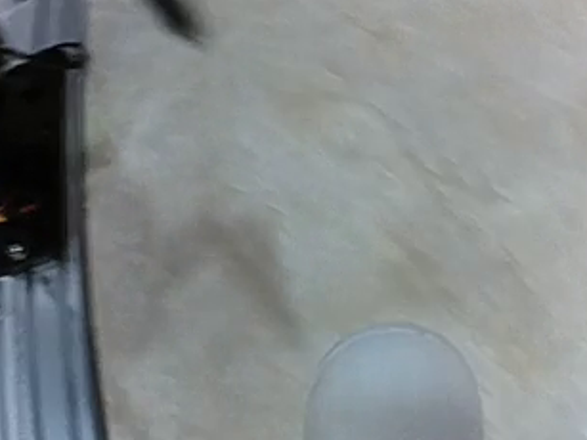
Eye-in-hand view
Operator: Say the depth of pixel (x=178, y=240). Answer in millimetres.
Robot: It's about 412 millimetres away.
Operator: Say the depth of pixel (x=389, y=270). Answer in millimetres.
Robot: It's about 358 millimetres away.
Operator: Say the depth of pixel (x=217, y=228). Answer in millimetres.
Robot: It's about 407 millimetres away.
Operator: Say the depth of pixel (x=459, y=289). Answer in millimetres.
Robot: It's about 340 millimetres away.
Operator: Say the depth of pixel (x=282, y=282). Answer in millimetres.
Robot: It's about 377 millimetres away.
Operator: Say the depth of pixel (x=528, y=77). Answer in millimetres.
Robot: It's about 377 millimetres away.
